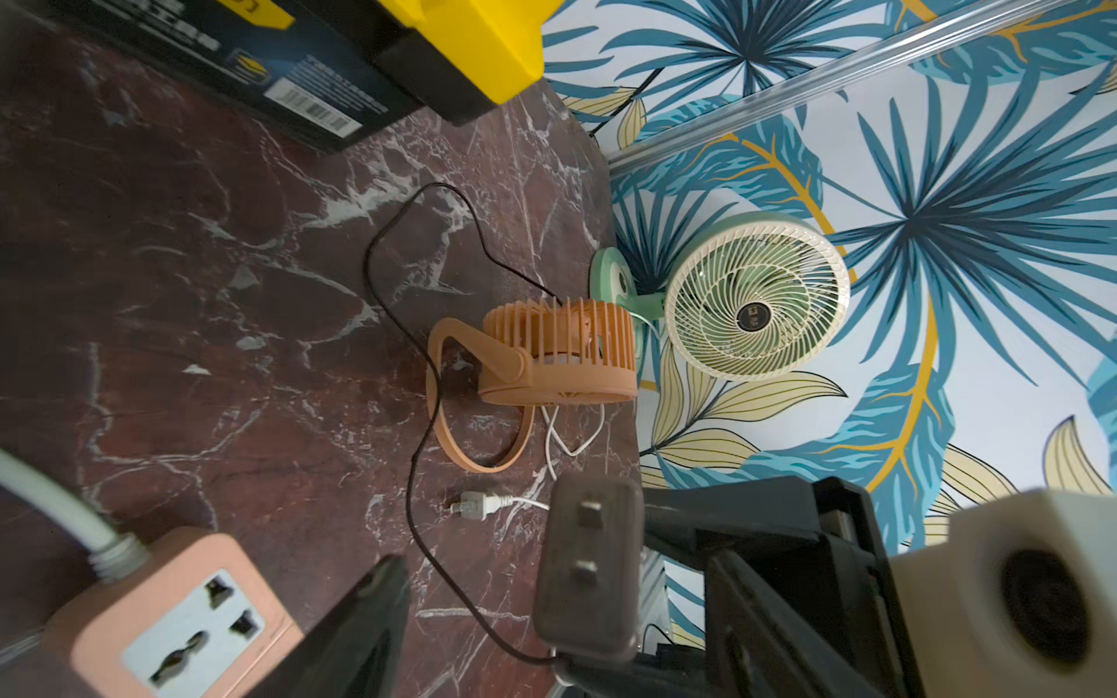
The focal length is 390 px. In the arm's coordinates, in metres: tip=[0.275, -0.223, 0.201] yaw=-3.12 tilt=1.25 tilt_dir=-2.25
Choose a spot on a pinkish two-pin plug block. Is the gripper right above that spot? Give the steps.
Pinkish two-pin plug block: pixel (587, 569)
Where the gripper would land: (228, 540)
Offset right in the image ≈ 0.009 m
Offset up in the image ≈ 0.000 m
Image right, in the arm's axes = (cos(yaw), sin(yaw)) = (cos(-3.12), sin(-3.12)) = (-1.000, -0.022)
Image up, in the arm's axes = (-sin(yaw), cos(yaw)) = (0.022, -1.000)
Move = offset right * image right + offset up * image up = 0.009 * (-1.000, -0.022) + 0.000 * (0.022, -1.000) = (-0.009, 0.000) m
Target = tip + move = (0.275, -0.223) + (-0.009, 0.000) = (0.266, -0.223) m
Length of the move = sqrt((-0.009)^2 + 0.000^2) = 0.009 m
Lined up (within 0.02 m)? 0.009 < 0.02, so yes
